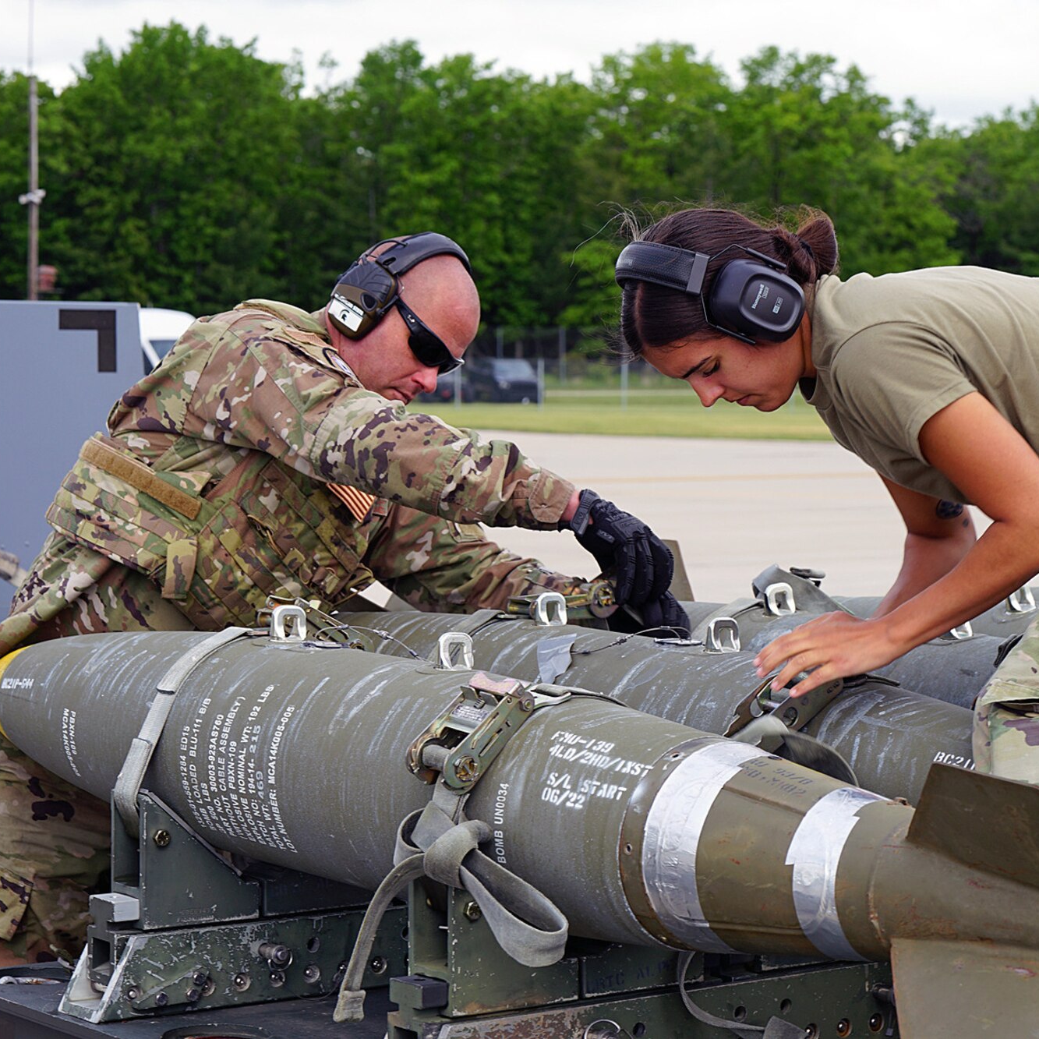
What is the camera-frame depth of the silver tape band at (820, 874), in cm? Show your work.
Edges: (854, 787), (827, 957)
True span across the line of sight ≈ 25.3 cm
Span in the image = sqrt((854 - 827)^2 + (957 - 787)^2) = 172 px
Focal length ≈ 1770 px
Distance = focal length * true span / span in the image = 1770 * 25.3 / 172 = 260.4 cm
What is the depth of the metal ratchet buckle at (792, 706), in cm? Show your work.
Edges: (725, 736), (844, 679)
True span across the line of sight ≈ 25.2 cm
Span in the image = sqrt((844 - 725)^2 + (736 - 679)^2) = 132 px
Distance = focal length * true span / span in the image = 1770 * 25.2 / 132 = 337.9 cm
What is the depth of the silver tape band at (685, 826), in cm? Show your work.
Edges: (721, 740), (686, 946)
True span across the line of sight ≈ 32.3 cm
Span in the image = sqrt((721 - 686)^2 + (946 - 740)^2) = 209 px
Distance = focal length * true span / span in the image = 1770 * 32.3 / 209 = 273.5 cm
